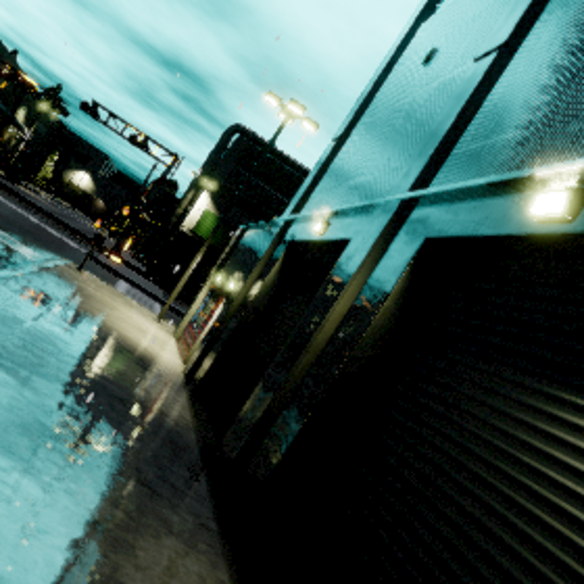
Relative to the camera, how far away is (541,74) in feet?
27.9

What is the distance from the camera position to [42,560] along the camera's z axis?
4.81m

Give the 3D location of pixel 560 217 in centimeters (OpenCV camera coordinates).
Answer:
(218, -61, 597)

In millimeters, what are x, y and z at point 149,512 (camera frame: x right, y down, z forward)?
(-1584, 2401, 7078)

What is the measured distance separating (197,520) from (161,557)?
1608 mm

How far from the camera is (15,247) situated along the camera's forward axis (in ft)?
75.7

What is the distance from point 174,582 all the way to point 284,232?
40.2 feet

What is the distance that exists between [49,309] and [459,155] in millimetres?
9394

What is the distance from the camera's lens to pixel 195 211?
5911 cm

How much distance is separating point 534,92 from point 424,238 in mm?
2068

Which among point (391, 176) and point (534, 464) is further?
point (391, 176)

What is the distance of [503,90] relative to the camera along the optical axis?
9330mm

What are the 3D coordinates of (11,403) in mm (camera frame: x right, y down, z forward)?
(-3315, 1316, 7435)

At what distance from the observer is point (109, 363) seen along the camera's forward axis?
42.6 ft

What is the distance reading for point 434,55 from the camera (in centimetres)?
1395

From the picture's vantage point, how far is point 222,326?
56.5 ft

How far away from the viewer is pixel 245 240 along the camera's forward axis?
2406 centimetres

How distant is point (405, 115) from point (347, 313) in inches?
220

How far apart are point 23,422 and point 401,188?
20.0ft
